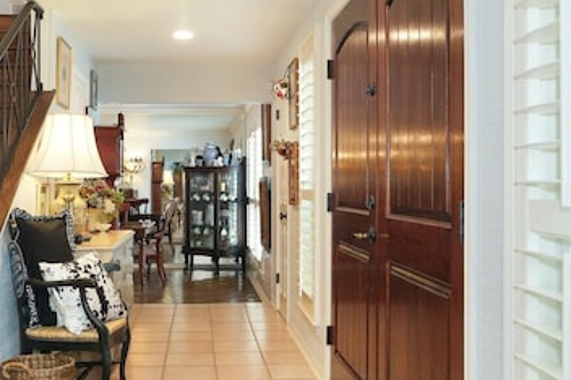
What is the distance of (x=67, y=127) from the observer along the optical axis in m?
3.58

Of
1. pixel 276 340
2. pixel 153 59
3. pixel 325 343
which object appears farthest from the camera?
pixel 153 59

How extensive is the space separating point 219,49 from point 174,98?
35.9 inches

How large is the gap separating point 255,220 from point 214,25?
3.76 meters

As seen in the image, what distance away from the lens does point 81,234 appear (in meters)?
4.10

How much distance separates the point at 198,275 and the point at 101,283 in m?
5.12

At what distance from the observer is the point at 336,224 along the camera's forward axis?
11.1ft

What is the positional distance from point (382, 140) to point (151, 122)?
9.18 m

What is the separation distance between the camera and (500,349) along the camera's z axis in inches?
63.6

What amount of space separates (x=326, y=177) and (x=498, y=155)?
203 cm

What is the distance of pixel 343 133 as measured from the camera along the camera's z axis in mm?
3235

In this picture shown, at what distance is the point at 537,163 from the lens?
1427 mm

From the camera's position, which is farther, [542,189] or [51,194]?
[51,194]

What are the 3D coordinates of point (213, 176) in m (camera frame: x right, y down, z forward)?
(-1.08, -0.20, 9.02)

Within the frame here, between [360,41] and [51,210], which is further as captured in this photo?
[51,210]

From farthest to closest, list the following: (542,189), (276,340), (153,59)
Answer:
(153,59)
(276,340)
(542,189)

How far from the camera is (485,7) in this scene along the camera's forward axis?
5.48 feet

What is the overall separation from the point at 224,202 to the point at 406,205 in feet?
22.3

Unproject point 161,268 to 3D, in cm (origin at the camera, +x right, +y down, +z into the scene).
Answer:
(-157, 100, 764)

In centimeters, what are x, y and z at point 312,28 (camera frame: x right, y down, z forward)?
(17, -106, 411)

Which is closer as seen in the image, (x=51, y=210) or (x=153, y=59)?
(x=51, y=210)

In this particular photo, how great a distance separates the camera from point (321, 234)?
12.1 ft

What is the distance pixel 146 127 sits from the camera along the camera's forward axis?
462 inches
